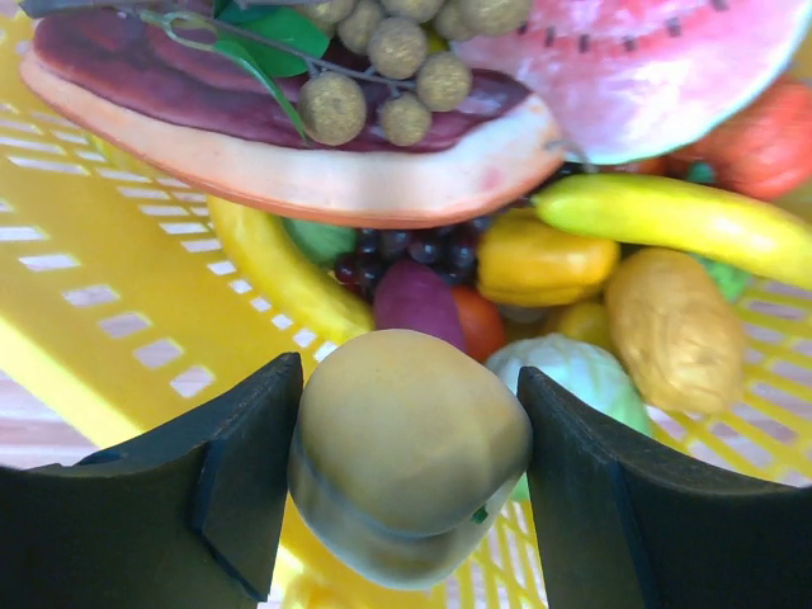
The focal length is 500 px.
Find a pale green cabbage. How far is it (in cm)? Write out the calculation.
Position in the image: (577, 374)
Edges: (499, 351), (639, 396)
Span in the image = √((639 - 499)² + (396 - 351)²) = 147 px
Real span ≈ 7.6 cm
Distance from the camera = focal length × real span / span in the image = 500 × 7.6 / 147 = 25.9 cm
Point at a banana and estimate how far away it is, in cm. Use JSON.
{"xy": [685, 222], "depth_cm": 24.6}
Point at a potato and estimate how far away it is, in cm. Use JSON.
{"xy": [673, 330], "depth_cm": 23.9}
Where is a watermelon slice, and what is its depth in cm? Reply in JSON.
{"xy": [635, 64], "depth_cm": 21.7}
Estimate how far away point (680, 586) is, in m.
0.06
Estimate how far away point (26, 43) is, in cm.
23.6
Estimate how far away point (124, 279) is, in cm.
19.6
